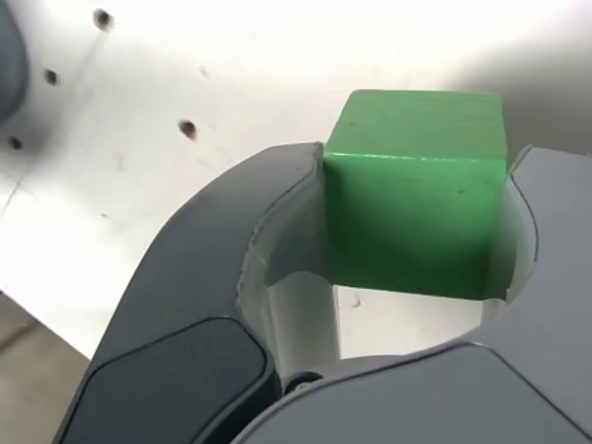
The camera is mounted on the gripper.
how far is the spot at <385, 188> from the green block seen at <416, 190> in real life
(Unit: centimetres)
0.6 centimetres.

Compute the depth difference, the spot at <314, 54> minus the green block seen at <416, 190>. (Unit: centimetres)
13.1 centimetres.

Camera-to-spot at <217, 339> range, in centimetres?
7.4 centimetres.

Roughly how far is the spot at <252, 78> from the spot at <558, 359> in the actual scene, in centimetres?
21.9 centimetres.

Distance from camera to the spot at <558, 359>: does it exceed 3 centimetres?
Yes.

From where this photo was taken, how far away is the spot at <182, 429>, in centimetres?
6.4 centimetres.

